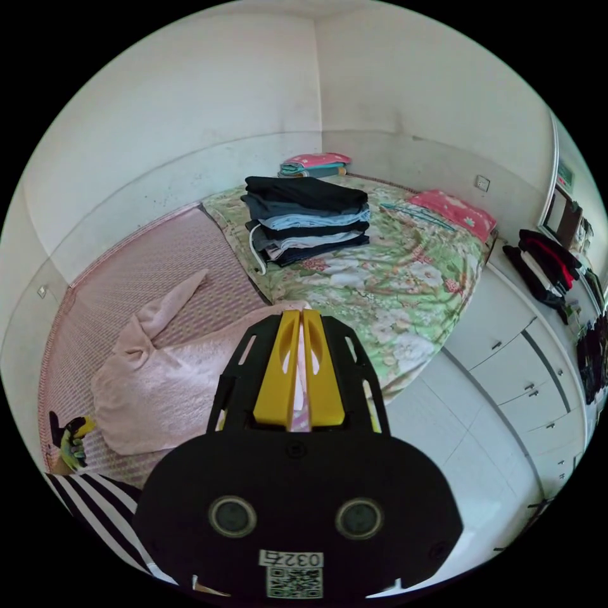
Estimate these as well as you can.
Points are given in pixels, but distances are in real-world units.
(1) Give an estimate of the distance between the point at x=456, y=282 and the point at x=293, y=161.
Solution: ~200.2 cm.
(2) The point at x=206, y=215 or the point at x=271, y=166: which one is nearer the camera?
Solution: The point at x=206, y=215.
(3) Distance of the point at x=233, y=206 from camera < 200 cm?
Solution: Yes.
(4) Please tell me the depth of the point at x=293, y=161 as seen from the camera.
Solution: ~158.4 cm.
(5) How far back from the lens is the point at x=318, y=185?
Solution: ~55.3 cm.
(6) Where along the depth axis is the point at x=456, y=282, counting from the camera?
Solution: ~56.1 cm.
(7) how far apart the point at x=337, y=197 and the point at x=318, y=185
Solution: ~9.8 cm.
